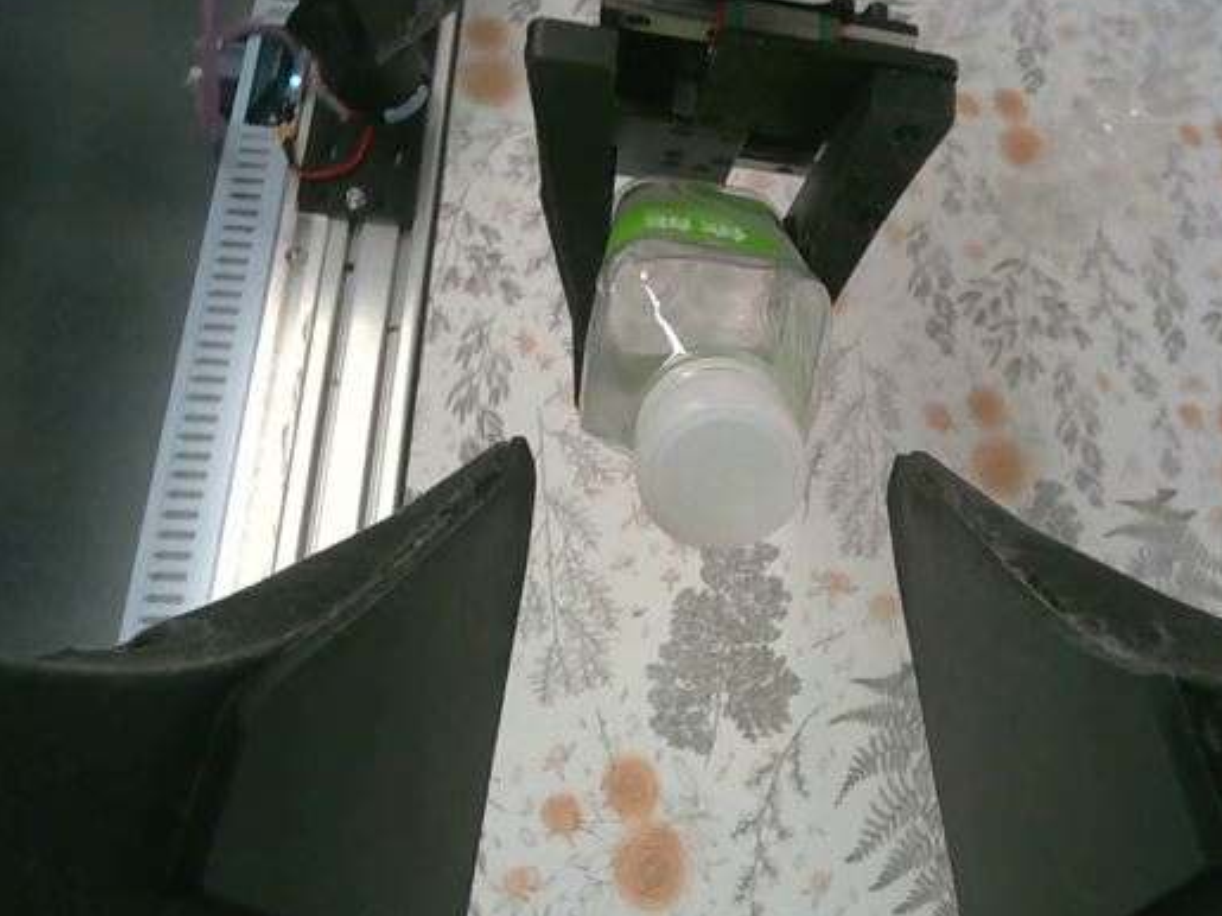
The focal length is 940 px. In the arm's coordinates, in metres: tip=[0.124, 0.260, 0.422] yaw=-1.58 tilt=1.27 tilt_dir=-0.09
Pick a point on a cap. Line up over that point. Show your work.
Cap: pixel (722, 456)
Spot straight below the gripper: (680, 502)
Error right in the image ~ 0.006 m
Error up in the image ~ 0.007 m
Image right, in the arm's axes = (cos(yaw), sin(yaw)) = (cos(-1.58), sin(-1.58)) = (-0.009, -1.000)
Image up, in the arm's axes = (-sin(yaw), cos(yaw)) = (1.000, -0.009)
Move = error right * image right + error up * image up = 0.006 * (-0.009, -1.000) + 0.007 * (1.000, -0.009) = (0.007, -0.006) m
New position = tip + move = (0.124, 0.260) + (0.007, -0.006) = (0.131, 0.254) m
Length of the move = sqrt(0.007**2 + (-0.006)**2) = 0.009 m
Already lined up (within 0.02 m)? 0.009 < 0.02, so yes
